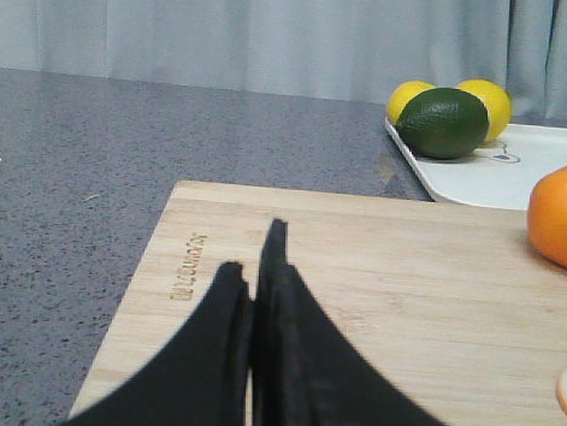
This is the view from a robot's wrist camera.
[request] dist the point at (93, 323) to the point at (161, 45) in centimeters?
[reply] 55
[request] In this picture, how far from the camera is the point at (93, 323) in centimeters?
[reply] 28
[request] Estimate how far from the lens the point at (161, 45) is. [centimeters]
[reply] 75
[request] What is the direct line distance between the point at (237, 305) and the point at (48, 397) in centimeters?
[reply] 16
[request] Is the point at (237, 305) nearer the camera than the point at (291, 366), or is it the reverse?
[reply] point at (291, 366)
[request] How much distance separates the camera from the point at (48, 397) in centimeters?
[reply] 23
[request] Is the point at (425, 382) nearer the camera than the point at (323, 52), or is it the reverse?
[reply] point at (425, 382)
[request] What is the distance between the point at (323, 52) and the point at (425, 382), measured point to point in centimeters?
[reply] 58
